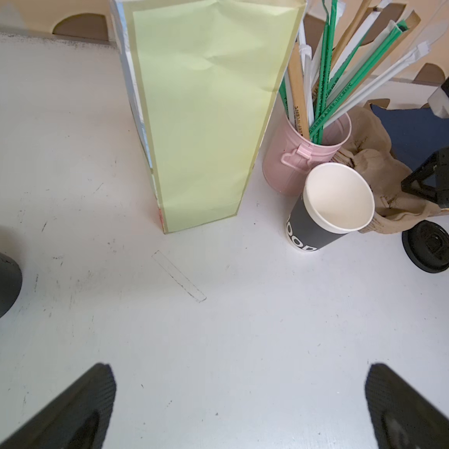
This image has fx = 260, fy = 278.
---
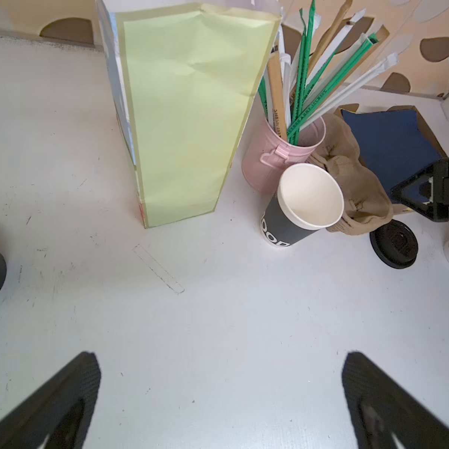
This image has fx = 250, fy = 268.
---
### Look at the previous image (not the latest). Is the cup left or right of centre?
right

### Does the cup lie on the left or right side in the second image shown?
right

